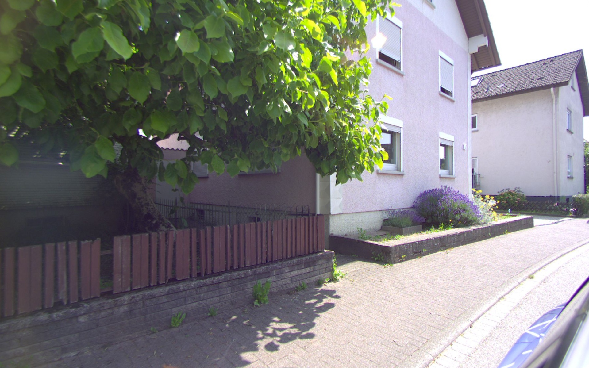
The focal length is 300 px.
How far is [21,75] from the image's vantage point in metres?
2.10

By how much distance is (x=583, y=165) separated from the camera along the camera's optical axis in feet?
67.3

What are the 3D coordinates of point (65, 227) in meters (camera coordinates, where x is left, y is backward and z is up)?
(5.09, -6.88, -1.03)

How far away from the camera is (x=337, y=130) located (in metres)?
3.93

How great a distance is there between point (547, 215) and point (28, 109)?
1816cm

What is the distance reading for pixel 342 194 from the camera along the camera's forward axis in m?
6.49

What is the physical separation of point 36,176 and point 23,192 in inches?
16.6

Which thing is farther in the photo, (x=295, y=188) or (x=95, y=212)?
(x=95, y=212)

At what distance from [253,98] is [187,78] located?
2.03 ft

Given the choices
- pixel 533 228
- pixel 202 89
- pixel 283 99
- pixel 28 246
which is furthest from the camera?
pixel 533 228

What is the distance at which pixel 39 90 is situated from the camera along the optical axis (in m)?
2.17

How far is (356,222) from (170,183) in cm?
469

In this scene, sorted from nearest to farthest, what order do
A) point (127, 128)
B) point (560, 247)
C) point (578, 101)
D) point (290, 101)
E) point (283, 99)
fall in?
1. point (127, 128)
2. point (283, 99)
3. point (290, 101)
4. point (560, 247)
5. point (578, 101)

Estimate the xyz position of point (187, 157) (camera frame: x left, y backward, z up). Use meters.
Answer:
(1.22, -3.59, 0.26)

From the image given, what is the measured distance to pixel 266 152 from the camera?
3.55 meters

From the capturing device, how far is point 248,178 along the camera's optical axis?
8.49 meters

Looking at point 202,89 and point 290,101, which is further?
point 290,101

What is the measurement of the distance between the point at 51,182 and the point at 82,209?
3.19 ft

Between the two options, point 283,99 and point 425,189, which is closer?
point 283,99

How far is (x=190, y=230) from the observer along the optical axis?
8947 mm

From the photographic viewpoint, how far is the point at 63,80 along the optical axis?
90.0 inches

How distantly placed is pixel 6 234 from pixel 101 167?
6.34 meters

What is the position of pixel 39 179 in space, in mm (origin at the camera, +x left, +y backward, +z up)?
(5956, -7225, 22)
